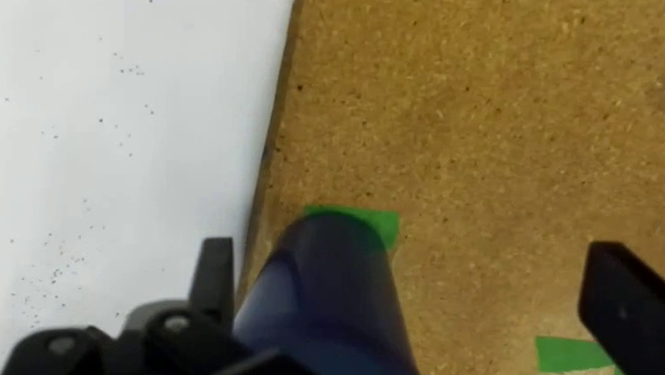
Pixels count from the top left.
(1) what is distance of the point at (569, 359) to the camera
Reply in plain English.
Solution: Its depth is about 34.9 cm.
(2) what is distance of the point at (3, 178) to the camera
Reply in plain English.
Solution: Its depth is about 32.9 cm.
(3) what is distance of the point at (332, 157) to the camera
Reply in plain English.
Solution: Its depth is about 31.1 cm.
